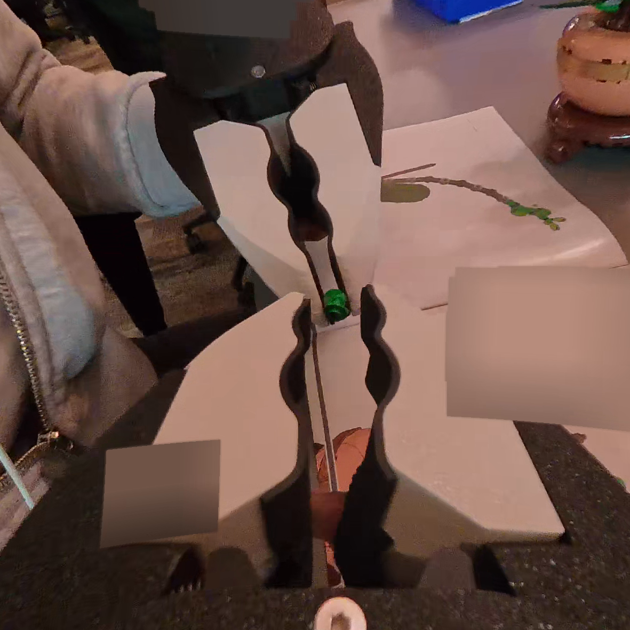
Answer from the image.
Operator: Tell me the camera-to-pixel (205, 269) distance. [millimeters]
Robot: 1436
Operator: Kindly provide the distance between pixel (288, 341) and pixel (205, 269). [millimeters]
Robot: 1386
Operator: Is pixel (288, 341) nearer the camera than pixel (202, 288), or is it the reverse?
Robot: pixel (288, 341)
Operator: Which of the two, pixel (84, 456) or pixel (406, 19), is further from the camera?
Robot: pixel (406, 19)
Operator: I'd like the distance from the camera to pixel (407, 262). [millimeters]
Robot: 253
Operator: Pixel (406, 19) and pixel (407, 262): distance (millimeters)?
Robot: 430
